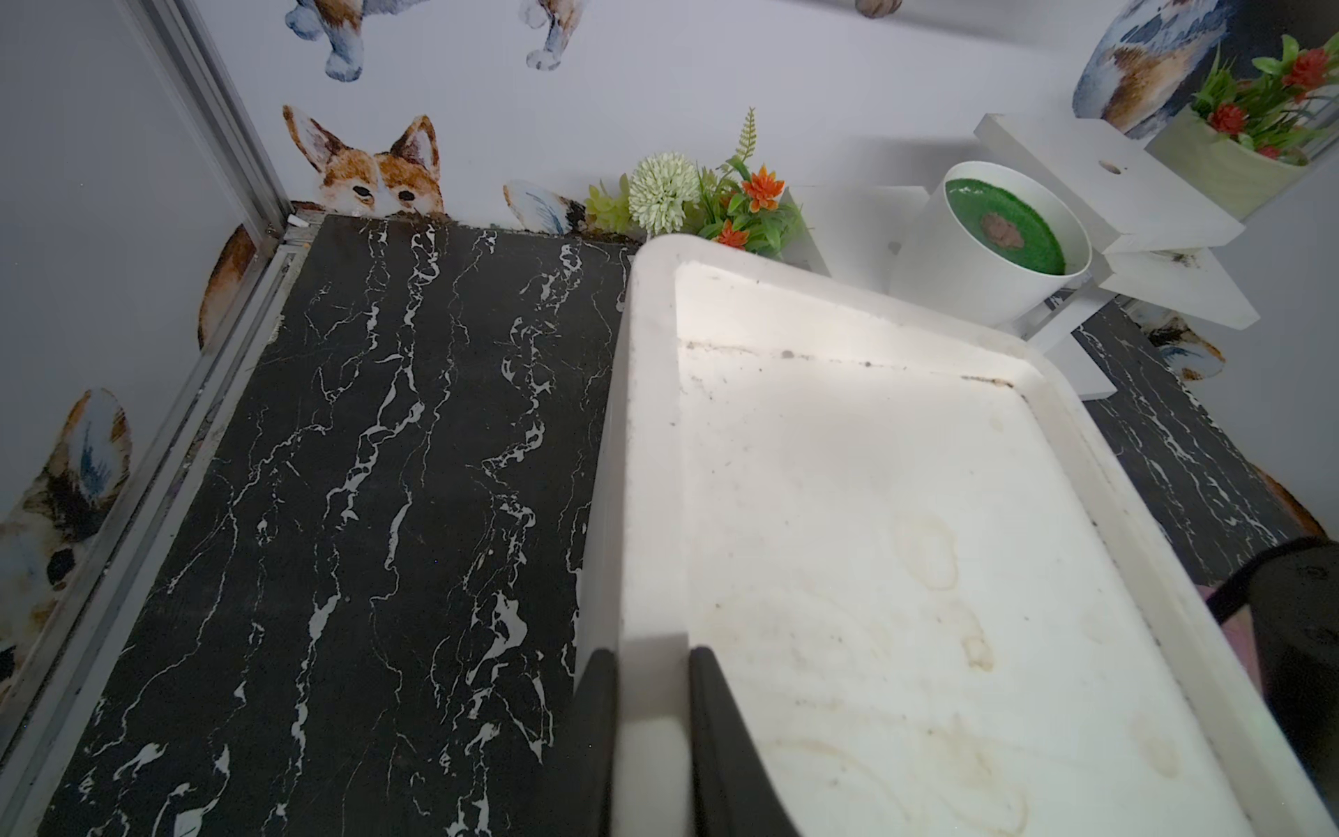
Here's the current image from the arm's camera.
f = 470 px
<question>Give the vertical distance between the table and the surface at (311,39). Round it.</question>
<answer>14 centimetres</answer>
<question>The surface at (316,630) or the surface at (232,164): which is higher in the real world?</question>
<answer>the surface at (232,164)</answer>
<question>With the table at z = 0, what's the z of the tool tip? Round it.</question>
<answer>26 centimetres</answer>
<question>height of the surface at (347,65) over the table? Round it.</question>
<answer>13 centimetres</answer>
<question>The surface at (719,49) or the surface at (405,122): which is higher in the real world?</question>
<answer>the surface at (719,49)</answer>
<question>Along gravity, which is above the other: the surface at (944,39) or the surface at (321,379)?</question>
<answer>the surface at (944,39)</answer>
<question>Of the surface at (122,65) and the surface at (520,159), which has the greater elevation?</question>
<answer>the surface at (122,65)</answer>
